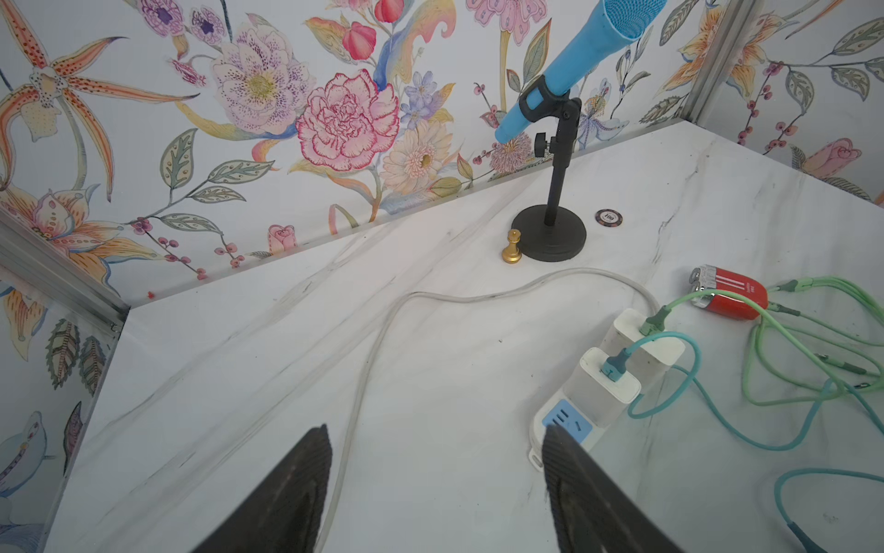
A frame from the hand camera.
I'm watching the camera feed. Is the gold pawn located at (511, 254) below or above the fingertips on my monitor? Above.
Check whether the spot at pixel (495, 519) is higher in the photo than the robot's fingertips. No.
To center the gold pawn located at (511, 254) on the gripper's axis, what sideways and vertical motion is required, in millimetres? Right: 108 millimetres; down: 100 millimetres.
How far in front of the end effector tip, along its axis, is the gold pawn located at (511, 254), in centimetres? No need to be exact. ~35 centimetres.
